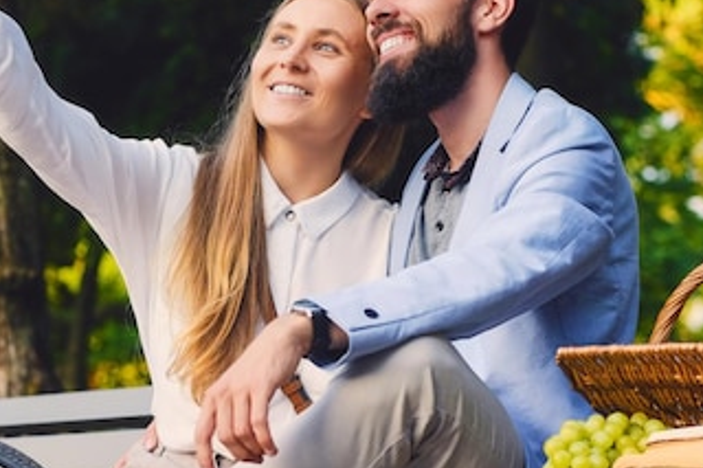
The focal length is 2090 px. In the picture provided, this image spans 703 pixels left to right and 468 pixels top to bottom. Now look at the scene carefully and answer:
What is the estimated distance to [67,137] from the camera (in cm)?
386

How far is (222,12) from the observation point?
42.9 feet

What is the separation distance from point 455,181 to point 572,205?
0.43m

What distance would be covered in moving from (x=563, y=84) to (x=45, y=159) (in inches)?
335

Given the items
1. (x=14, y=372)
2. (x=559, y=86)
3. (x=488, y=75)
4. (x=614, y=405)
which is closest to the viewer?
(x=614, y=405)

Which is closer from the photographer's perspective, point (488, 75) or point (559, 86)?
point (488, 75)

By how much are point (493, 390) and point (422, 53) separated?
658mm

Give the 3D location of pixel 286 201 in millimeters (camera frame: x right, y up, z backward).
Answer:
(-122, 62, -3937)

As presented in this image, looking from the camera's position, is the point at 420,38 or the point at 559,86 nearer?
the point at 420,38

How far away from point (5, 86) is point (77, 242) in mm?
10721

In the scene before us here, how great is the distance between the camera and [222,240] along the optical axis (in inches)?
152

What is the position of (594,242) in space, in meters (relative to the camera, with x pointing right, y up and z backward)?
(0.38, -0.01, -3.30)

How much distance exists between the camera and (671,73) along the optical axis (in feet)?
61.1

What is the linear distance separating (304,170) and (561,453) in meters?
1.17

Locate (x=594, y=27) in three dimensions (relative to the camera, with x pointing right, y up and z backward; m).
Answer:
(1.47, 1.25, -12.81)

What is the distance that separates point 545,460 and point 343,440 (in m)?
0.41

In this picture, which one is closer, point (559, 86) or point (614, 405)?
point (614, 405)

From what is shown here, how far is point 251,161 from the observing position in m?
3.97

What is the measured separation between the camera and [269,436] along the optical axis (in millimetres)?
2928

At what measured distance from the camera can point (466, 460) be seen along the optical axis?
3.09m

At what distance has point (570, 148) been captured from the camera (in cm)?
344

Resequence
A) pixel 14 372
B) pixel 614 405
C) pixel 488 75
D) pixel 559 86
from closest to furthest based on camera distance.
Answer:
1. pixel 614 405
2. pixel 488 75
3. pixel 14 372
4. pixel 559 86

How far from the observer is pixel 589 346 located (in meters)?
3.33
